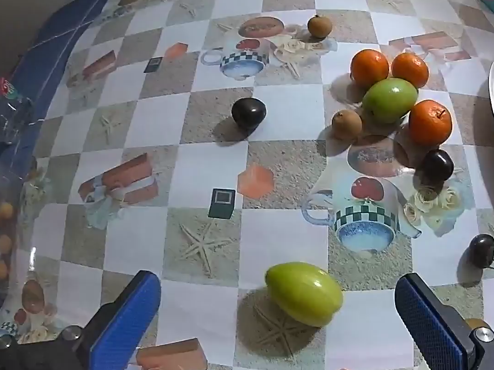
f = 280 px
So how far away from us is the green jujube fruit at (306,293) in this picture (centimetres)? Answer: Maybe 17 centimetres.
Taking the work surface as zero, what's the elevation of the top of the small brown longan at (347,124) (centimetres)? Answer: Its top is 2 centimetres up.
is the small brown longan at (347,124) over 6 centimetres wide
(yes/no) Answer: no
